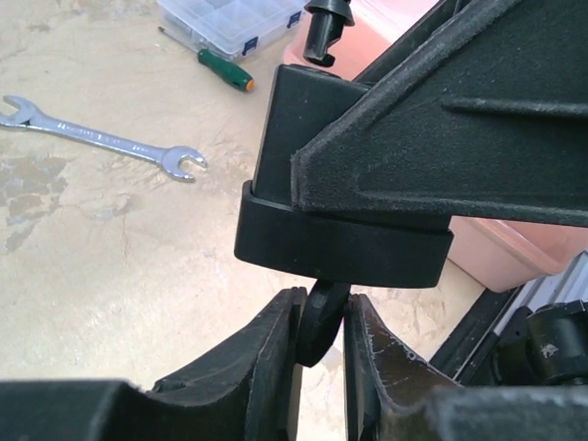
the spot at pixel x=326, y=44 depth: 4.2 inches
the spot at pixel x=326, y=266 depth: 4.3 inches
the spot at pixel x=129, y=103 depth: 22.2 inches
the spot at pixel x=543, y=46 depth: 3.3 inches
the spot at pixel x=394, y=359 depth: 3.2 inches
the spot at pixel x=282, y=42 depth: 28.0 inches
